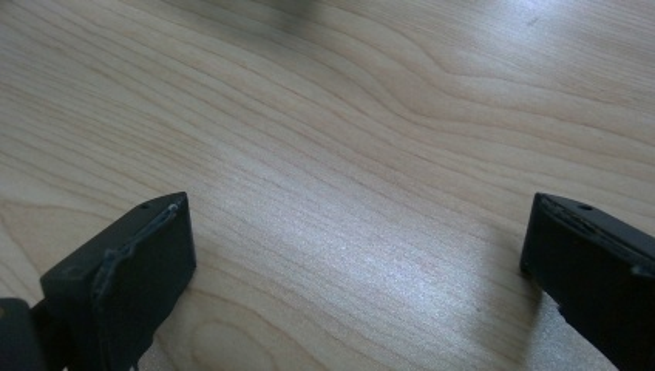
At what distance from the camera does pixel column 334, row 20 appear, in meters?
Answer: Approximately 0.144 m.
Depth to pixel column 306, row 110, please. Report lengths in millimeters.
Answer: Estimated at 123 mm.
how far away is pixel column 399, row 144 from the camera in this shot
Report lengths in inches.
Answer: Looks like 4.6 in.
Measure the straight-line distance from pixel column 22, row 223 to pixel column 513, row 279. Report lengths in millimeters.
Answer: approx 149 mm
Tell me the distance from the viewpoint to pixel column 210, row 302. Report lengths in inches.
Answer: I'd estimate 3.7 in.
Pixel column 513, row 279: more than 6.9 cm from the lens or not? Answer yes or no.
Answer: Yes
